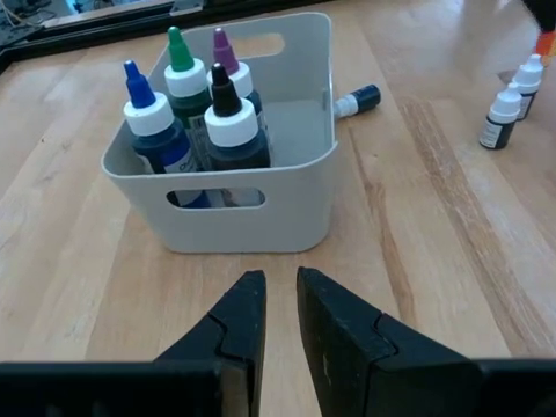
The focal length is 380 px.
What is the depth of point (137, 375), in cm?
3.6
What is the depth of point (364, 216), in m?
0.26
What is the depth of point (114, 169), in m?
0.22
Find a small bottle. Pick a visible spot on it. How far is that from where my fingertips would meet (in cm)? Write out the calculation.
Where the fingertips would meet: pixel (277, 278), depth ≈ 11.0 cm
Small bottle: pixel (496, 133), depth ≈ 26.8 cm
Ahead = object depth - fingertip depth = 26.8 - 11.0 = 15.8 cm
Right of the fingertips ≈ 17.3 cm
Down from the fingertips ≈ -7.6 cm
Distance = sqrt(ahead^2 + right^2 + down^2) = sqrt(15.8^2 + 17.3^2 + (-7.6)^2) = 24.6 cm
